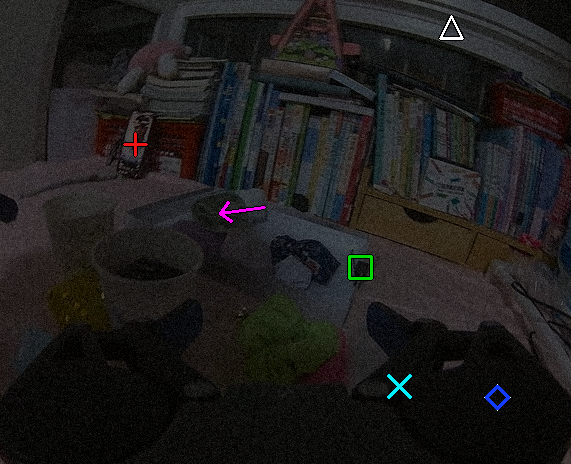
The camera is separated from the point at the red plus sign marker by 61.2 centimeters.
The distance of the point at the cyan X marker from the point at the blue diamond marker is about 2.3 centimeters.
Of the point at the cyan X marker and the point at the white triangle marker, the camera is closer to the point at the cyan X marker.
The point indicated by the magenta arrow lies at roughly 36.6 centimeters from the camera.
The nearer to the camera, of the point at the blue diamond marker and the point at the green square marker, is the point at the blue diamond marker.
